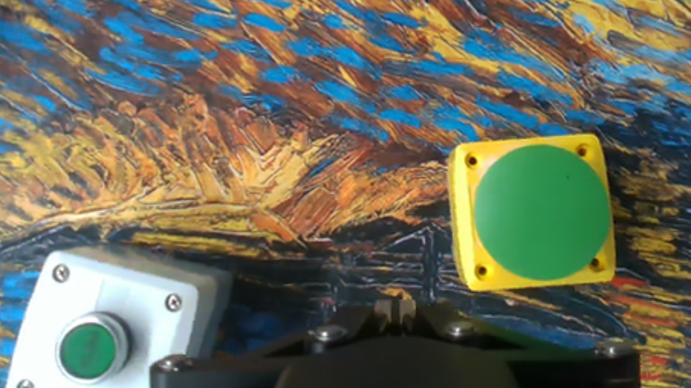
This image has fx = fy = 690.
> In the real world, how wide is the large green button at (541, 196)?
6.0 cm.
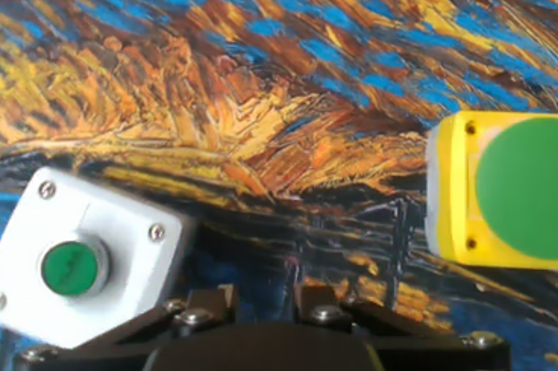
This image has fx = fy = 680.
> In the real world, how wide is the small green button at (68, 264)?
2.3 cm.
